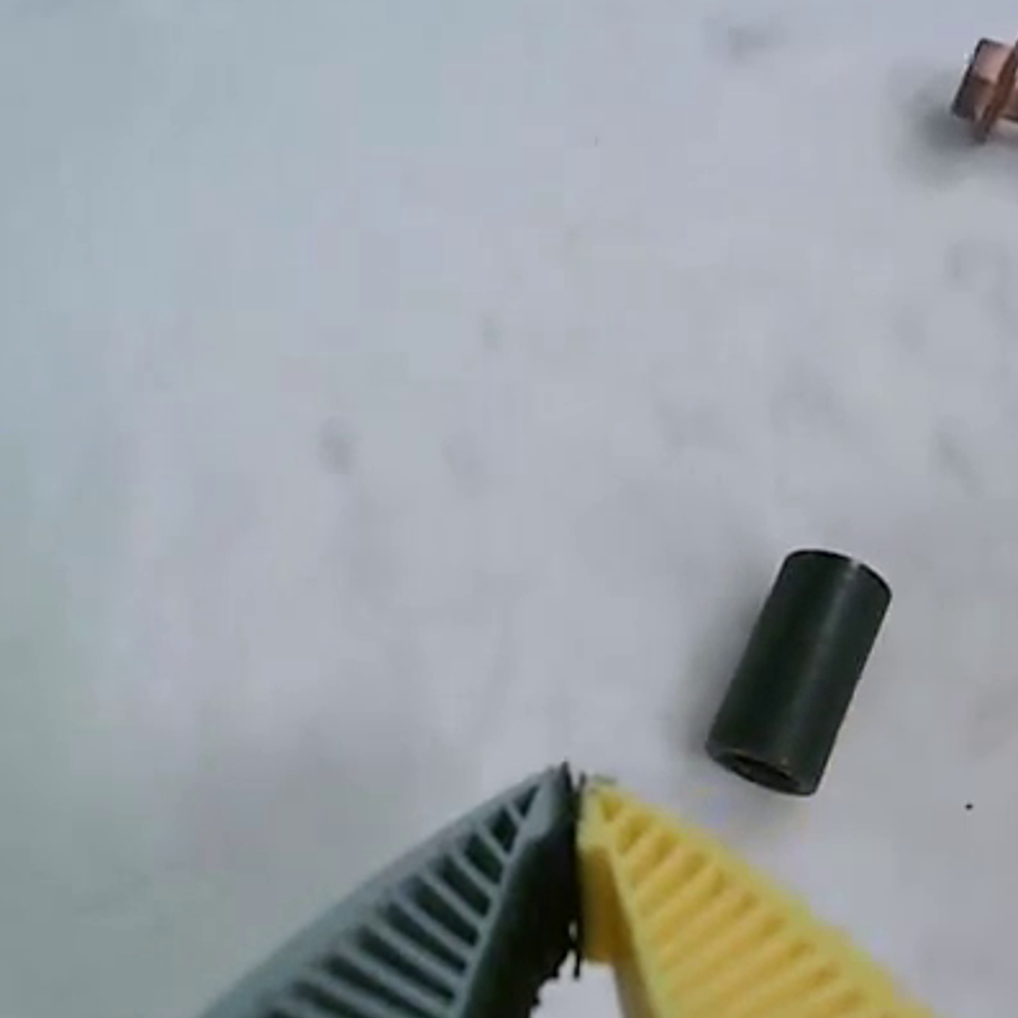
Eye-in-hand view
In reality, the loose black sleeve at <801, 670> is 1.7 centimetres wide.
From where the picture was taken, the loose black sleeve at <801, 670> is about 15.9 centimetres away.
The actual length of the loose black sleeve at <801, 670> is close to 3.5 centimetres.
